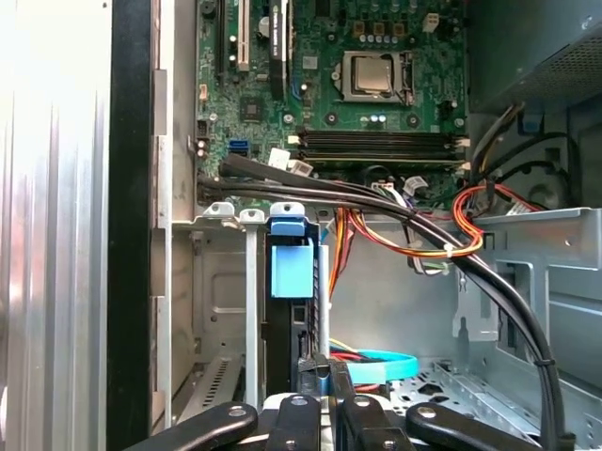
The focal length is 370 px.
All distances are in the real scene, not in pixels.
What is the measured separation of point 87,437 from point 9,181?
24.1 cm

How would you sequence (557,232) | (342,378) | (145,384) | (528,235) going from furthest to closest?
(528,235) → (557,232) → (145,384) → (342,378)

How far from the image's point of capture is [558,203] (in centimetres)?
34.9

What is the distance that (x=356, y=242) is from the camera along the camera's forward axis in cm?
34.9

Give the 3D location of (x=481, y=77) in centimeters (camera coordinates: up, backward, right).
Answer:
(13.7, -32.9, 16.1)

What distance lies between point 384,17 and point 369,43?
0.029m

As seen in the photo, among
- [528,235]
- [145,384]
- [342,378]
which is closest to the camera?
[342,378]

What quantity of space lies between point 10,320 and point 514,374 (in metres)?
0.421

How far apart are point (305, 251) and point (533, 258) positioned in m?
0.168

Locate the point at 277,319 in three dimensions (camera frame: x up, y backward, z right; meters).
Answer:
(-0.046, -0.190, -0.012)

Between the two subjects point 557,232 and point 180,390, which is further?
point 180,390

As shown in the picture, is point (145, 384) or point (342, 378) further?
point (145, 384)

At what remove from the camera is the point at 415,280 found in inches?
13.85

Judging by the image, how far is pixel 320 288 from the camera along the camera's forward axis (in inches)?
7.74

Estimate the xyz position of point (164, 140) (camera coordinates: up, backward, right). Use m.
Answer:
(0.043, -0.176, -0.065)

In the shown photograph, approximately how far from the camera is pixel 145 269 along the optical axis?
0.544 feet

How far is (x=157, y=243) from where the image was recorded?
17.2 centimetres

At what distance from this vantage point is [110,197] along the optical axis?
16.6cm

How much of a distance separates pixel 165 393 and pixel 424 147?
27.5 cm

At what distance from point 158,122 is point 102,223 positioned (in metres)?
0.203

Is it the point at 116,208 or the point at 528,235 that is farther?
the point at 528,235

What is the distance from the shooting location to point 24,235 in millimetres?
332

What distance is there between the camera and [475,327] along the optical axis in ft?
0.958
